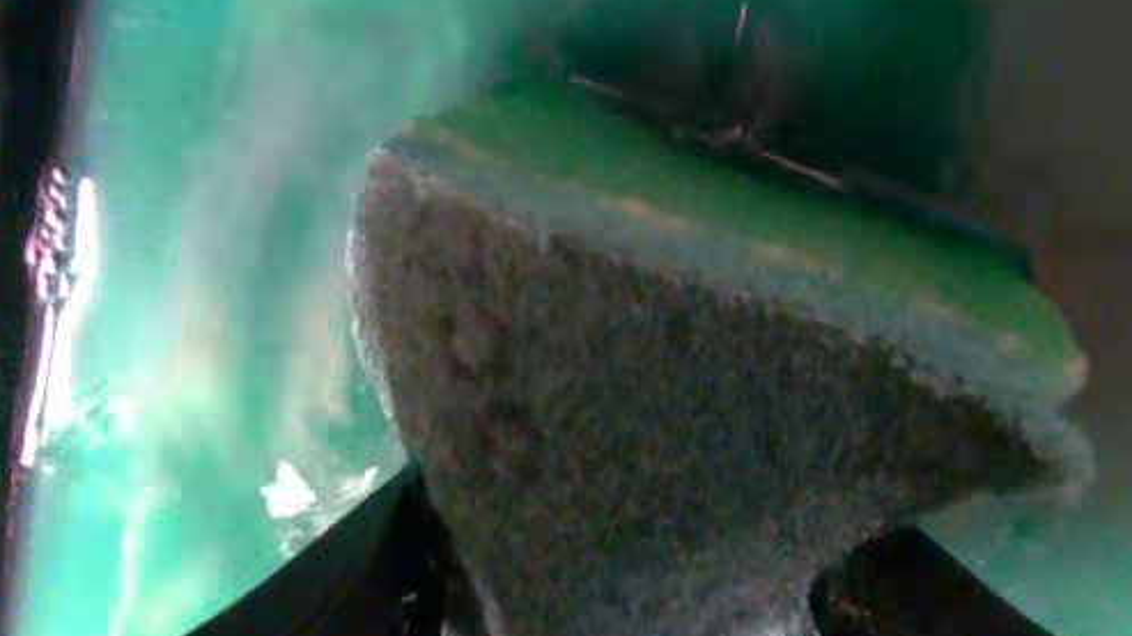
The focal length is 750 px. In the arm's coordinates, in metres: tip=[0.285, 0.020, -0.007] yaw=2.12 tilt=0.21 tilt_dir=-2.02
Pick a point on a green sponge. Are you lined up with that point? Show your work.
Green sponge: pixel (717, 373)
Going straight down, the gripper lands at: (620, 502)
Gap right in the picture ≈ 0.010 m
Gap up in the picture ≈ 0.030 m
Picture right, in the arm's axes = (cos(yaw), sin(yaw)) = (cos(2.12), sin(2.12)) = (-0.522, 0.853)
Picture up, in the arm's axes = (-sin(yaw), cos(yaw)) = (-0.853, -0.522)
Move = gap right * picture right + gap up * picture up = 0.010 * (-0.522, 0.853) + 0.030 * (-0.853, -0.522) = (-0.031, -0.007) m
Target = tip + move = (0.285, 0.020) + (-0.031, -0.007) = (0.254, 0.013) m
Length of the move = sqrt((-0.031)^2 + (-0.007)^2) = 0.032 m
Lined up (within 0.02 m)? 0.032 >= 0.02, so no
